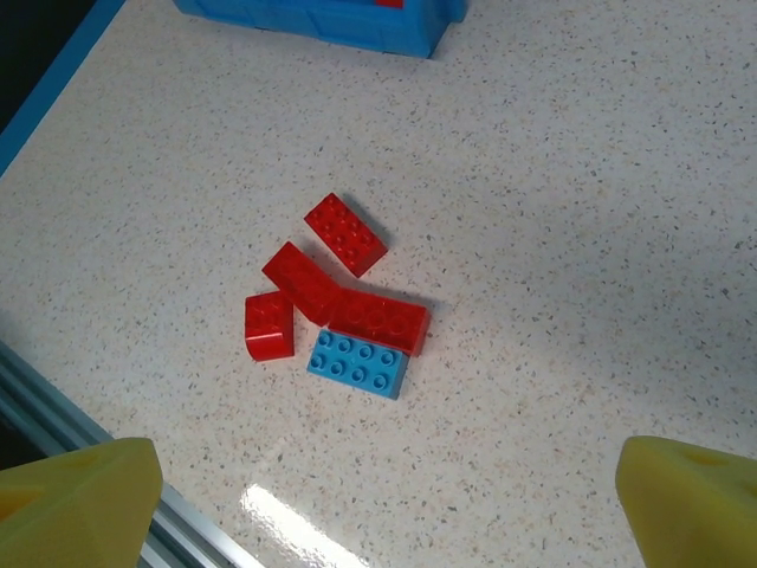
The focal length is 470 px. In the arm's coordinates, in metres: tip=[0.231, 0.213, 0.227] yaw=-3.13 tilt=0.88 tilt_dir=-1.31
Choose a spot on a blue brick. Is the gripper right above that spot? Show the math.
Blue brick: at (358, 363)
Where the gripper would land: (489, 467)
Error right in the picture ≈ -0.078 m
Error up in the picture ≈ 0.067 m
Picture right, in the arm's axes = (cos(yaw), sin(yaw)) = (cos(-3.13), sin(-3.13)) = (-1.000, -0.012)
Picture up, in the arm's axes = (-sin(yaw), cos(yaw)) = (0.012, -1.000)
Move = error right × picture right + error up × picture up = -0.078 × (-1.000, -0.012) + 0.067 × (0.012, -1.000) = (0.079, -0.066) m
Goal = tip + move = (0.231, 0.213) + (0.079, -0.066) = (0.310, 0.147) m
Length of the move = √(0.079² + (-0.066)²) = 0.103 m
Lined up (within 0.02 m)? 0.103 ≥ 0.02, so no
